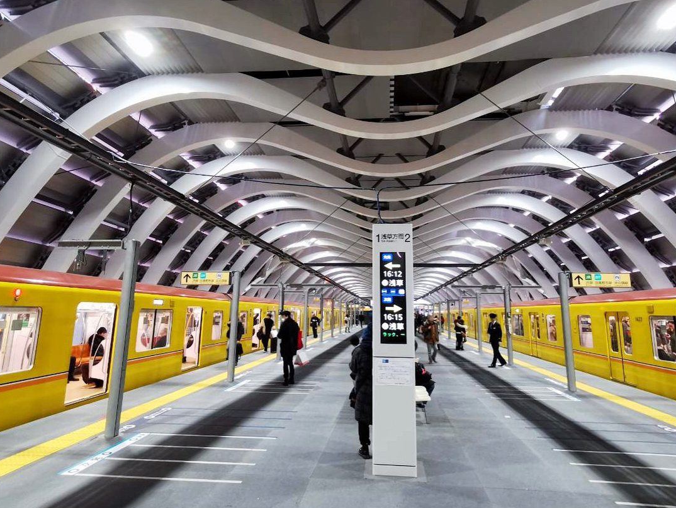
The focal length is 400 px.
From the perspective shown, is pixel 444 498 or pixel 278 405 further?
pixel 278 405

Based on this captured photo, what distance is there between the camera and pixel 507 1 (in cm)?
791

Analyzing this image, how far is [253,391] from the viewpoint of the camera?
413 inches

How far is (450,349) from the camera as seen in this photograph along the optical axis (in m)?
23.5

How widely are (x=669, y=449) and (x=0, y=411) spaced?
10744mm

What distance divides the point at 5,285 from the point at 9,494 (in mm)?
3529

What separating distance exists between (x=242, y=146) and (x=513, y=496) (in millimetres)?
14239

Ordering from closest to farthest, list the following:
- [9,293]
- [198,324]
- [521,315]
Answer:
[9,293] → [198,324] → [521,315]

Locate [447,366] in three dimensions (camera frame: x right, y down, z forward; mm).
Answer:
(4335, 4405, 16036)

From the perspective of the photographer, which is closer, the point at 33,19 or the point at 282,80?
the point at 33,19

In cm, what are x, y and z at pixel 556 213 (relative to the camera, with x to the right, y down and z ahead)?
(1152, -214, 2078)

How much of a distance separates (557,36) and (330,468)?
32.5ft

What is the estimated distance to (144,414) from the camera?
8067 millimetres

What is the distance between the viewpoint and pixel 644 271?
63.1ft

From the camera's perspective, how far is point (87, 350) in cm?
1115

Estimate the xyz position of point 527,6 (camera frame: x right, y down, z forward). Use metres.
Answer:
(3.39, -4.44, 6.89)

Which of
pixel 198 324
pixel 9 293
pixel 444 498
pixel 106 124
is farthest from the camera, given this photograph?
pixel 198 324

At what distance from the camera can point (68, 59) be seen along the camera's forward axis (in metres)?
10.2

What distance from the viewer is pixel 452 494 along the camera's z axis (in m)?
4.71

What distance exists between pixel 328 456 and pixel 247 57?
901 centimetres

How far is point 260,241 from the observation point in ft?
49.6

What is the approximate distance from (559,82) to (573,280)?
8.90 meters

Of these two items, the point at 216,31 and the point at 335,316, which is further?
the point at 335,316
